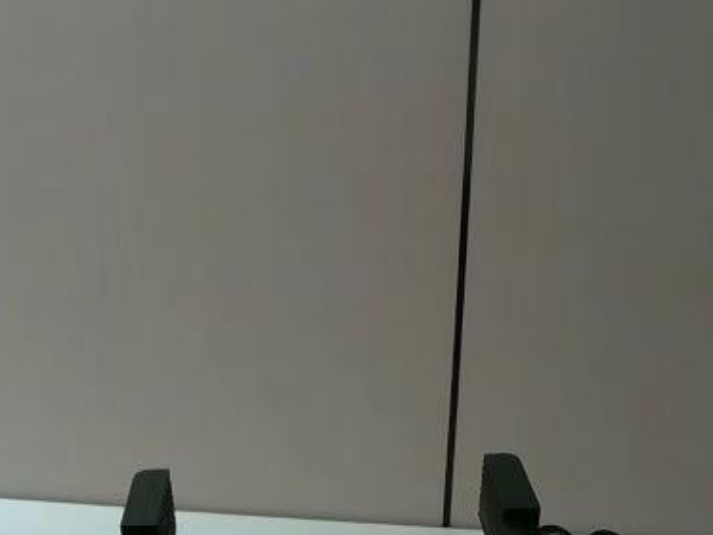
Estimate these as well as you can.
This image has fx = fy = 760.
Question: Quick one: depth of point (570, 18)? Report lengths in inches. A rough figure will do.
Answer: approx. 14 inches

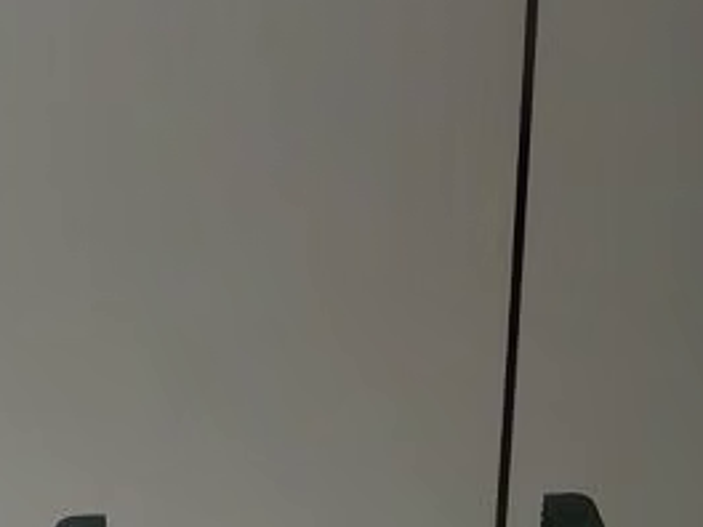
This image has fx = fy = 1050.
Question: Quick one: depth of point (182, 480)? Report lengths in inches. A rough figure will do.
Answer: approx. 18 inches

